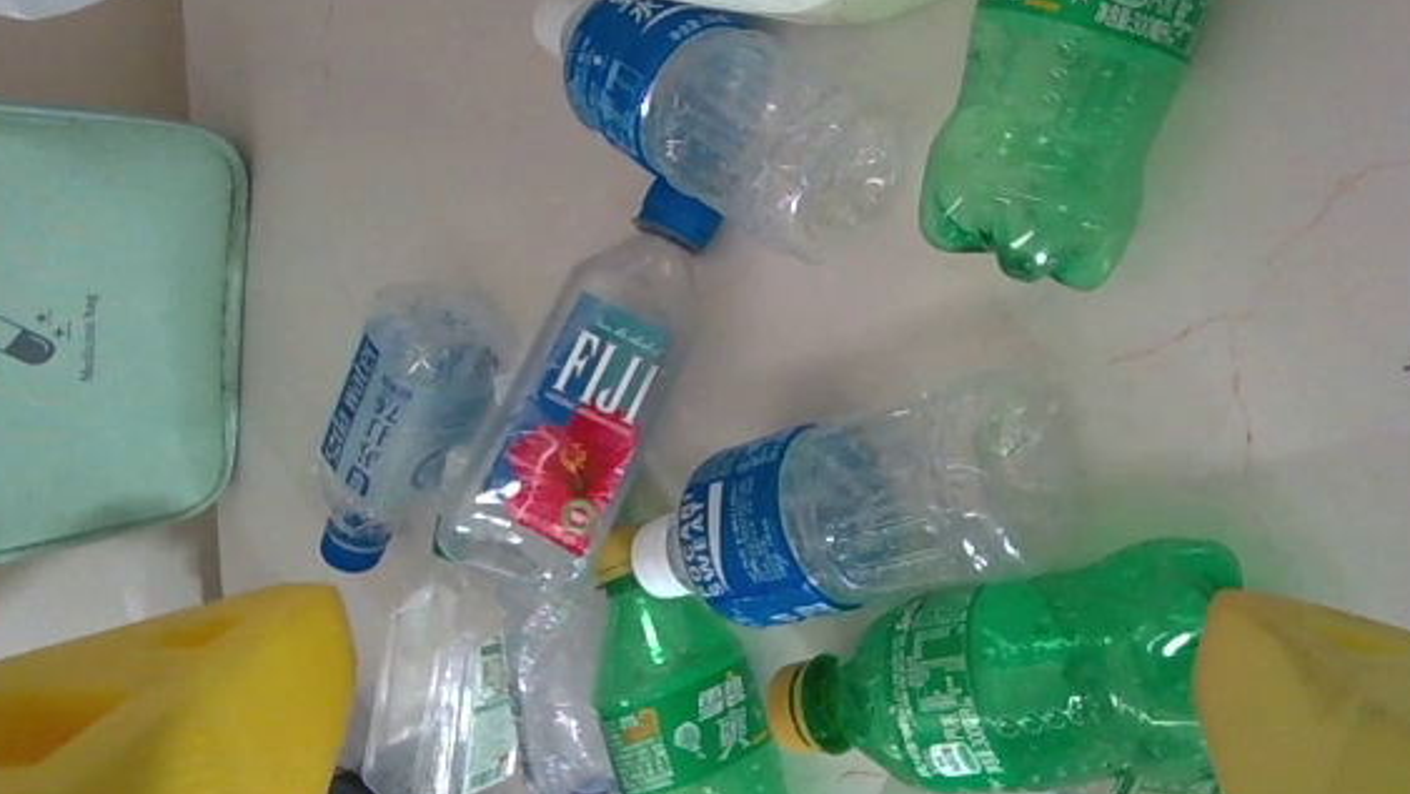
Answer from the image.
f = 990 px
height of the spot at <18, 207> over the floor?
12.9cm
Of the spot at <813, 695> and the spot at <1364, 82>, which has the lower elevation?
the spot at <1364, 82>
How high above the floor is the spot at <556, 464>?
7.5cm
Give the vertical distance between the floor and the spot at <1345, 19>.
0.0cm
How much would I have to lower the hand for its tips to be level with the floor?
23.3cm
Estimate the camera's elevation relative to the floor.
30.8cm
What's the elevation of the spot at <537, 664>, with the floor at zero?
4.7cm
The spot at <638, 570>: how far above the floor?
4.6cm
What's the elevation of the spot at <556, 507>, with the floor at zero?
7.4cm
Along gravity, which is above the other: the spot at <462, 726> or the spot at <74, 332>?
the spot at <74, 332>
